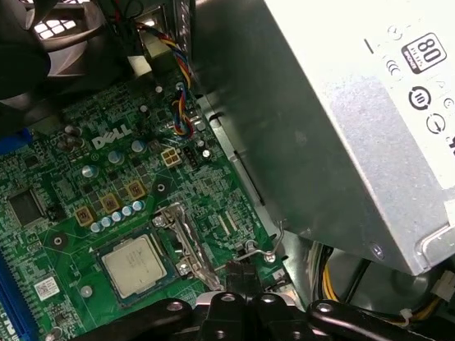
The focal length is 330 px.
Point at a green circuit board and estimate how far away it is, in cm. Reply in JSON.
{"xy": [31, 191], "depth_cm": 21.2}
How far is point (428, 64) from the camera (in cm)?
9.0
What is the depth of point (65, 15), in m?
0.15
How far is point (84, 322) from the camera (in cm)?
21.1
